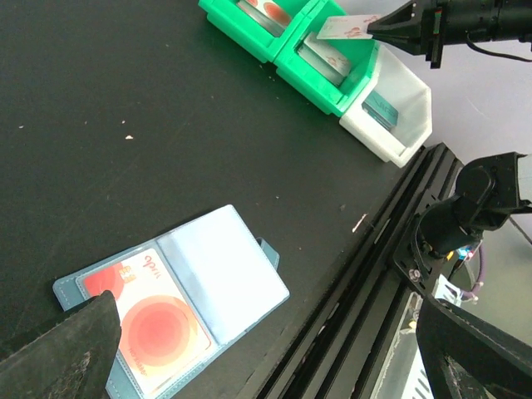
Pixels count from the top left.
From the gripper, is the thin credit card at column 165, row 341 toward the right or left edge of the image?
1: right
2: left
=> 2
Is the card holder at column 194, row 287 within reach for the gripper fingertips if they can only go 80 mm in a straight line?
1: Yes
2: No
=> 2
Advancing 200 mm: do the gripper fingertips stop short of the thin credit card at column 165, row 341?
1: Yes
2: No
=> 2
